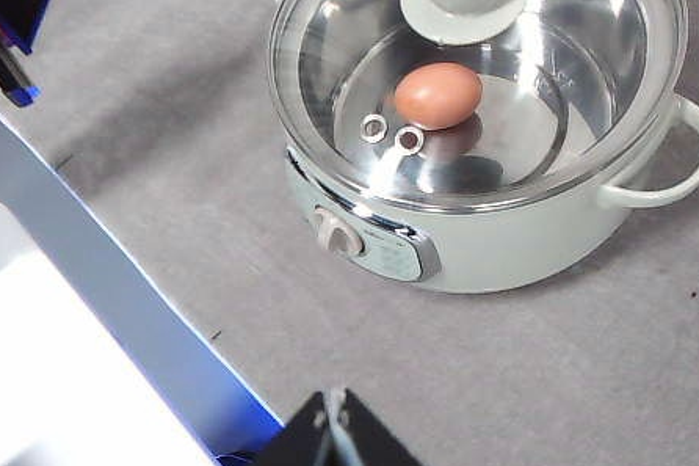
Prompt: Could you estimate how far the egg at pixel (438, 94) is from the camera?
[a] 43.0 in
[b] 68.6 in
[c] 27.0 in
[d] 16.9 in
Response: [d]

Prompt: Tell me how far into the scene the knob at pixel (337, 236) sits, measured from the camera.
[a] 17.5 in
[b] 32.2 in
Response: [a]

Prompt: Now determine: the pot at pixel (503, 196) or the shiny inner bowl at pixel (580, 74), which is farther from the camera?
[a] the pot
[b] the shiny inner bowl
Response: [b]

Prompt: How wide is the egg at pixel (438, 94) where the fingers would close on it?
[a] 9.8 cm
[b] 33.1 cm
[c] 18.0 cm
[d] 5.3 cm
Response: [d]

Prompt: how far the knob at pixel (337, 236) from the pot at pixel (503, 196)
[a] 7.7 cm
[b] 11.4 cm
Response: [b]

